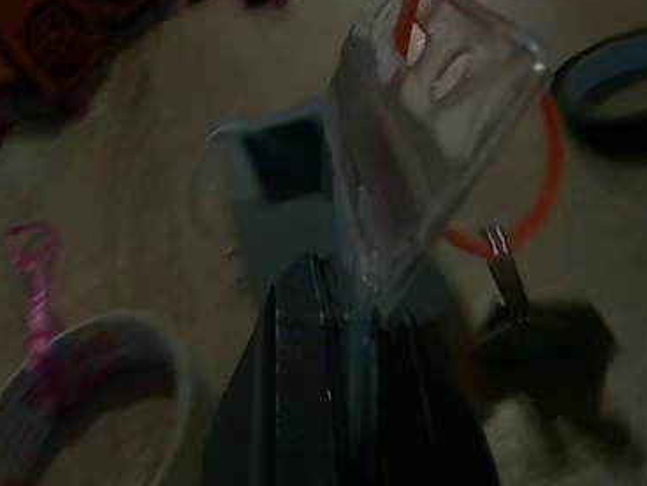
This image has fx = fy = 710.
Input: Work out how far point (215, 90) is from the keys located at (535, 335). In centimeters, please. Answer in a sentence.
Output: The Euclidean distance from point (215, 90) to the keys located at (535, 335) measures 22.7 centimeters.
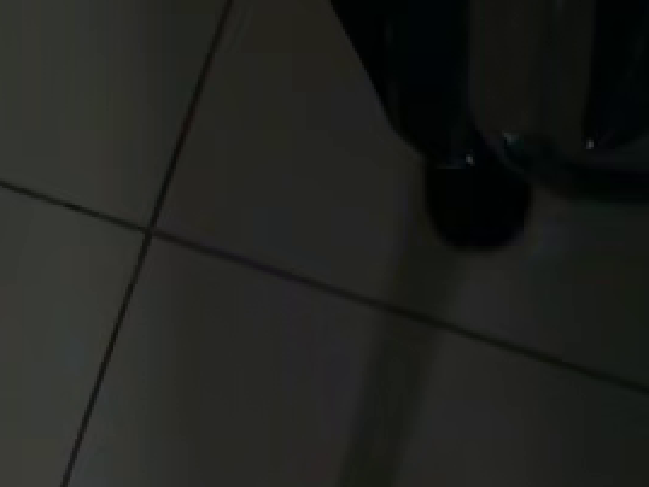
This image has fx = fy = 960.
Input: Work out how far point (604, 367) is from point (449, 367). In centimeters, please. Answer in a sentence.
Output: The Euclidean distance from point (604, 367) to point (449, 367) measures 10.4 centimeters.
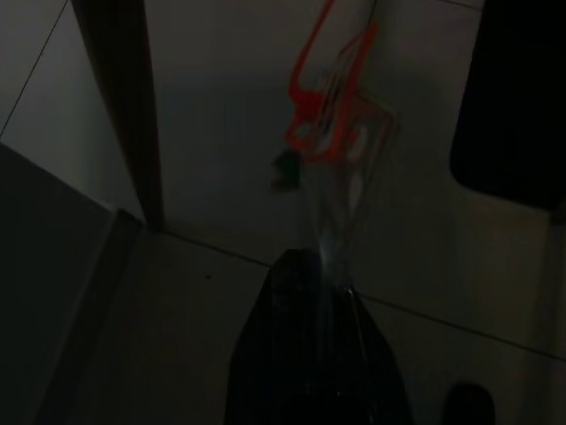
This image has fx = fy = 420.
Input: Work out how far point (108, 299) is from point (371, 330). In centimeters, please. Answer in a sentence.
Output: The Euclidean distance from point (108, 299) to point (371, 330) measures 65.6 centimeters.
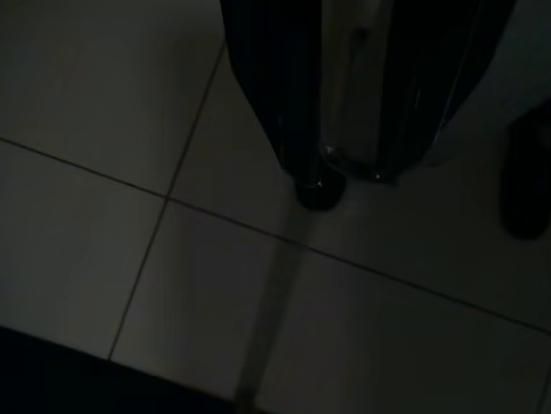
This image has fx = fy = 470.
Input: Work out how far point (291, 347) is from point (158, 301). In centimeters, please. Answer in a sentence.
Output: The Euclidean distance from point (291, 347) to point (158, 301) measures 19.6 centimeters.
